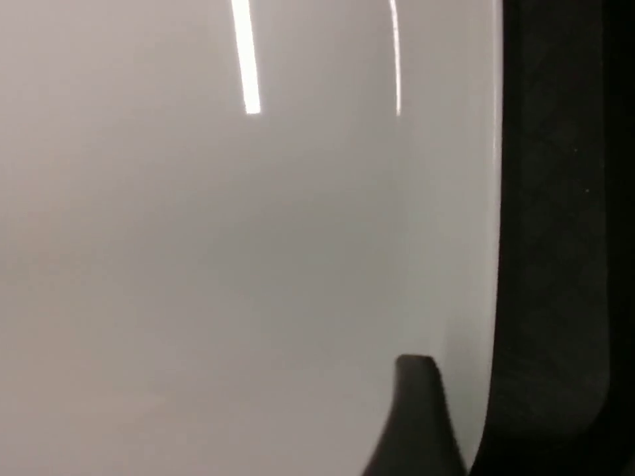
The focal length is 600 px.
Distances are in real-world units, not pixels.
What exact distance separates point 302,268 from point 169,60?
0.067 m

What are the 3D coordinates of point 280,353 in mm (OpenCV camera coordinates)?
(-11, 33, 172)

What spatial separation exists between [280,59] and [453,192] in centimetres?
5.7

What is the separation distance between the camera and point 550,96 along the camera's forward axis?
0.149 m

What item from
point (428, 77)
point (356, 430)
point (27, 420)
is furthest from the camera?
point (27, 420)

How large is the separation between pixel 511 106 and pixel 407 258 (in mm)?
47

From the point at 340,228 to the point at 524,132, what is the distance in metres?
0.053

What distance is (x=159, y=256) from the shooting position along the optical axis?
0.570 ft

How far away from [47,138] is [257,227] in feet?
0.219

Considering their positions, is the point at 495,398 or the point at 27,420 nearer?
the point at 495,398

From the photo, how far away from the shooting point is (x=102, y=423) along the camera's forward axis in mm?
189

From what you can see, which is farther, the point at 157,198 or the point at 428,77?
the point at 157,198

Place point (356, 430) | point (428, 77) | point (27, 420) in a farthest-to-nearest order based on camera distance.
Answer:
point (27, 420), point (356, 430), point (428, 77)

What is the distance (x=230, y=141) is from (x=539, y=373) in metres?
0.106

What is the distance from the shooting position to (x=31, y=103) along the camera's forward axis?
17.3cm

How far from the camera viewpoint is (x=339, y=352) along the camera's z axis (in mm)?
168

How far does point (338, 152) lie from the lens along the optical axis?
158 millimetres

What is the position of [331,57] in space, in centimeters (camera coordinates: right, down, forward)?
(0.3, -4.6, 15.3)

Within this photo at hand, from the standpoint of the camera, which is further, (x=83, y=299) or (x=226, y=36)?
(x=83, y=299)

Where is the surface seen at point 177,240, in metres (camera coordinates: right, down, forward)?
(-0.040, 0.001, 0.172)

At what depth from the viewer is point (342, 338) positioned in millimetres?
167

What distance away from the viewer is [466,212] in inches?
6.06

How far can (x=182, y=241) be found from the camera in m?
0.171
